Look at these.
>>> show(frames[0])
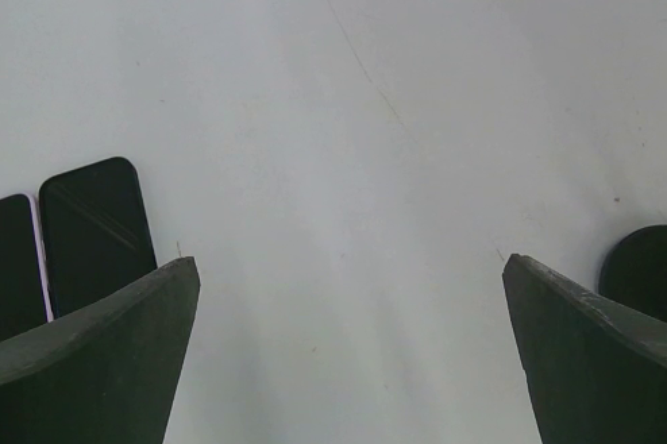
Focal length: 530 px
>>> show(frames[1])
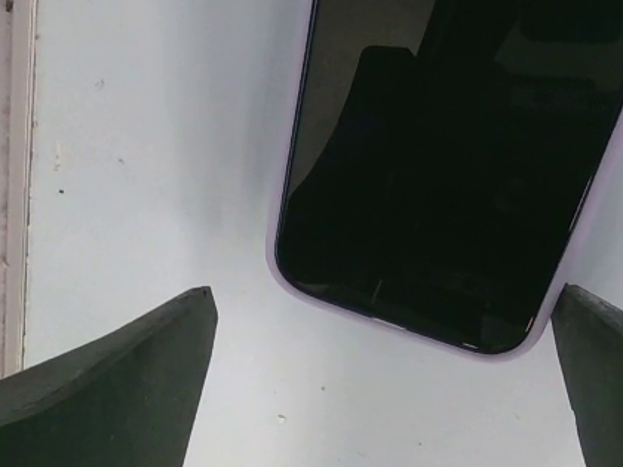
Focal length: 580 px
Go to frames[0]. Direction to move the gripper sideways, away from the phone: right.
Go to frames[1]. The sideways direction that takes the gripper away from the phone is left.
